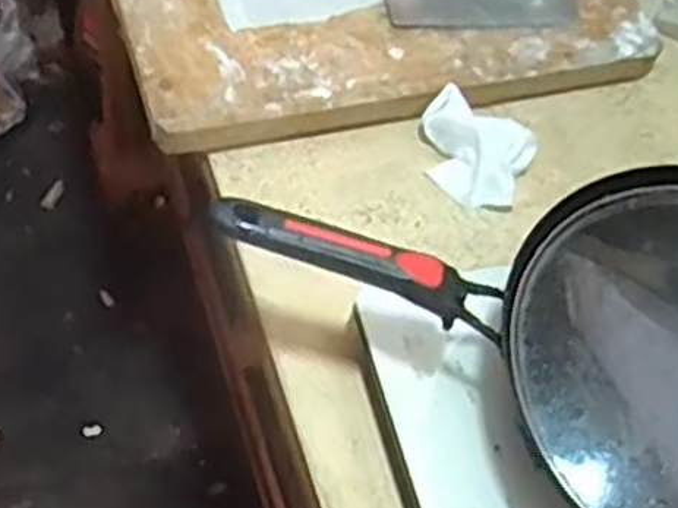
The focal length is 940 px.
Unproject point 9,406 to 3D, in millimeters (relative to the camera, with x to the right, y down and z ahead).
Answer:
(-521, 240, 1447)

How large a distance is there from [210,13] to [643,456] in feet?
1.698

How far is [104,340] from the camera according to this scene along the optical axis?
5.022ft

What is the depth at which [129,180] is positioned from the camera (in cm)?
166.7

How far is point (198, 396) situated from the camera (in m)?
1.494

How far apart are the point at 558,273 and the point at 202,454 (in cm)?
93.2

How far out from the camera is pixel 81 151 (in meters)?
1.698

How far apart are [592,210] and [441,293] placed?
153mm

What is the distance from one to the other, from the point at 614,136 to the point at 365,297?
13.08 inches

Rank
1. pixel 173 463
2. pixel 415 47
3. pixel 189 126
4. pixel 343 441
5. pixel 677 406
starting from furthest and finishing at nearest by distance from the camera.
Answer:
pixel 173 463 > pixel 415 47 > pixel 189 126 > pixel 343 441 > pixel 677 406

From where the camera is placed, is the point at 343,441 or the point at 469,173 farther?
the point at 469,173

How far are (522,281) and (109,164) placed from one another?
1182 mm

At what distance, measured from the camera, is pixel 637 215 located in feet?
2.248

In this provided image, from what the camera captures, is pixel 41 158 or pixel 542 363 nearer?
pixel 542 363

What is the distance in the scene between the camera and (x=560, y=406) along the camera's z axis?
58.4 cm

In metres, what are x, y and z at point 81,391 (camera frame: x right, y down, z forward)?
(-0.415, 0.221, 1.484)

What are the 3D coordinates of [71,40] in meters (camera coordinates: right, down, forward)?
(-0.507, -0.405, 1.767)

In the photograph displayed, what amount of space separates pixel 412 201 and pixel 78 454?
0.852 m

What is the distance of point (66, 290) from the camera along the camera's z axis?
1.565 meters

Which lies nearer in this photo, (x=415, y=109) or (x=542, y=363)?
(x=542, y=363)

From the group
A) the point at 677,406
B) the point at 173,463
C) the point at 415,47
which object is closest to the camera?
the point at 677,406

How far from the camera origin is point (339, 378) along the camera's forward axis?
718 mm

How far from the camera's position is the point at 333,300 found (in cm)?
74.8
